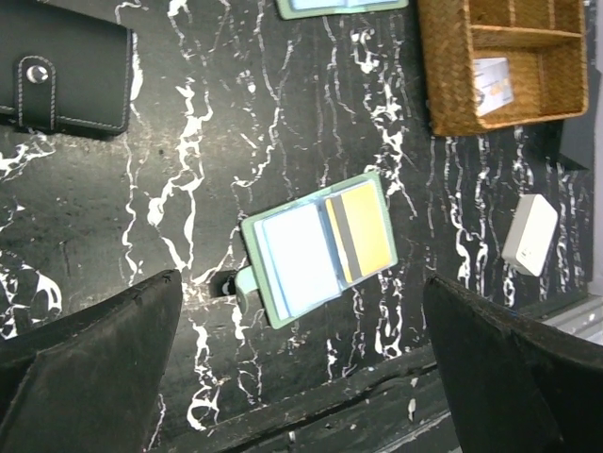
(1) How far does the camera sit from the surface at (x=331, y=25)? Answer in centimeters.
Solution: 38.6 cm
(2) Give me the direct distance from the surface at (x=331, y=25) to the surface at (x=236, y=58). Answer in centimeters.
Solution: 10.8 cm
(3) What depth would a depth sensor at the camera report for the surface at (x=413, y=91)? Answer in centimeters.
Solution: 44.9 cm
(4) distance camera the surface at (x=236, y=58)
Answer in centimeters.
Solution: 33.6 cm
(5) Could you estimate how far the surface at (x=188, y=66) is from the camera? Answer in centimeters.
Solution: 31.6 cm
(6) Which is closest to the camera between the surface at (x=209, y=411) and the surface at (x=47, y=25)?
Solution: the surface at (x=47, y=25)
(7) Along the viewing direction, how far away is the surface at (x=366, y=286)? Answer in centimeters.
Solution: 42.7 cm
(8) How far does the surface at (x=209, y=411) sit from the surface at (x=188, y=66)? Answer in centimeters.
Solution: 27.9 cm
